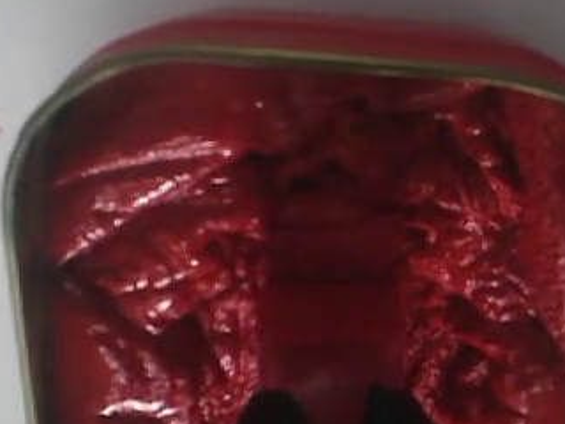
Of the spot at x=484, y=287 and the spot at x=15, y=135, the one sitting further away is the spot at x=15, y=135.
The z-distance from the camera to the spot at x=29, y=246 is 13.7 centimetres.
distance from the spot at x=491, y=205 to the spot at x=15, y=135 is roughly 8.2 centimetres
Along the camera's viewing axis, the spot at x=265, y=239 is 13.0 centimetres out.
The range from the camera to the spot at x=491, y=205 is 12.8 centimetres.
